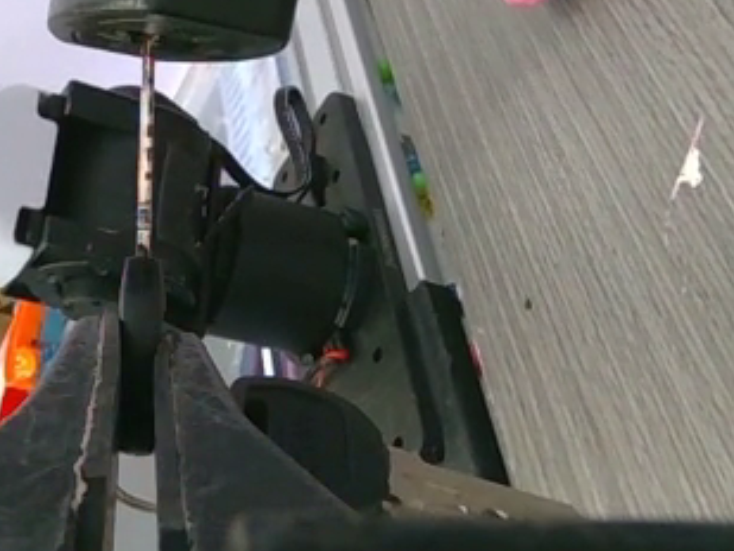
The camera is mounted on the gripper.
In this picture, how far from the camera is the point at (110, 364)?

Relative to the camera, the point at (110, 364) sits at a depth of 12.0 cm.

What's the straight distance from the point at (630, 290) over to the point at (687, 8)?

The distance separating the point at (630, 290) and the point at (687, 8) is roughly 8.5 cm.

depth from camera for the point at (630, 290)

Seen from the camera, the point at (630, 290) lies at a depth of 31.4 cm.

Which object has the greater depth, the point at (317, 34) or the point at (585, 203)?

Out of the point at (317, 34) and the point at (585, 203), the one further from the camera is the point at (317, 34).

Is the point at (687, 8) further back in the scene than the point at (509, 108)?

no

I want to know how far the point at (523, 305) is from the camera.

The point at (523, 305) appears at a camera distance of 35.4 cm.

